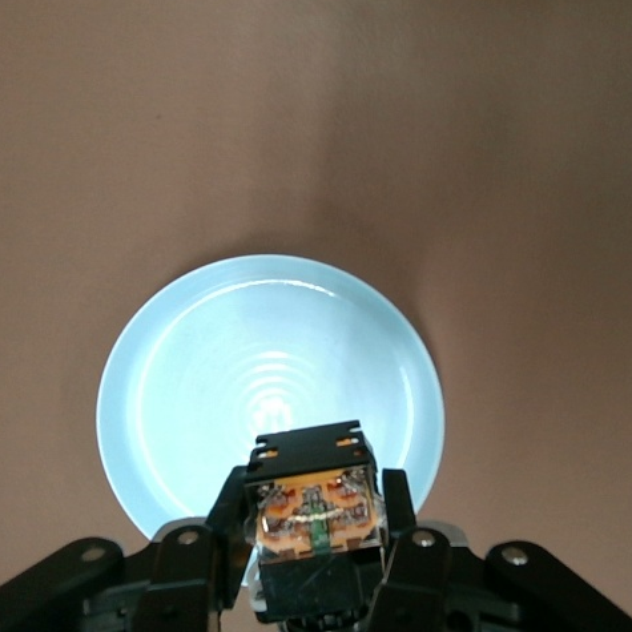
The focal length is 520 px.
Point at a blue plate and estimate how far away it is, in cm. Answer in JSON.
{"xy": [256, 345], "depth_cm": 28.2}
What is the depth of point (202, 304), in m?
0.275
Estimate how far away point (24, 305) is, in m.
0.283
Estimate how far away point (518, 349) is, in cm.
29.4
